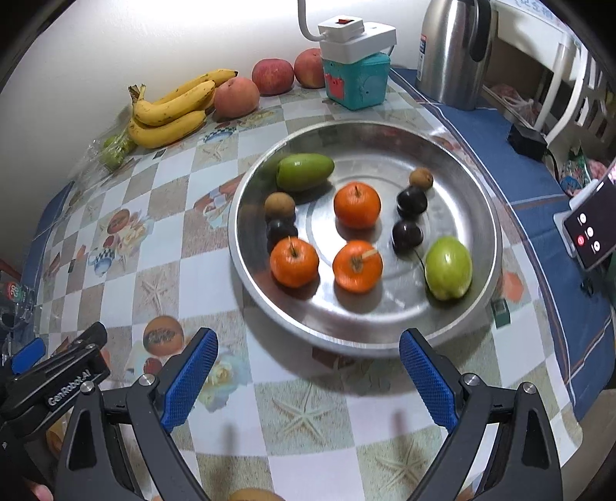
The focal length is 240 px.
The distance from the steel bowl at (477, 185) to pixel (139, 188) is 16.8 in.
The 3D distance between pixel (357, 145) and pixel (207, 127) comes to 10.0 in.
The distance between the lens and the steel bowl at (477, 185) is 6.8 in.
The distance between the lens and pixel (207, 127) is 12.5 in.
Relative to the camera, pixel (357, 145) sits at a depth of 9.2 in.
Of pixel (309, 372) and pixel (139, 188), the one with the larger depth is pixel (139, 188).
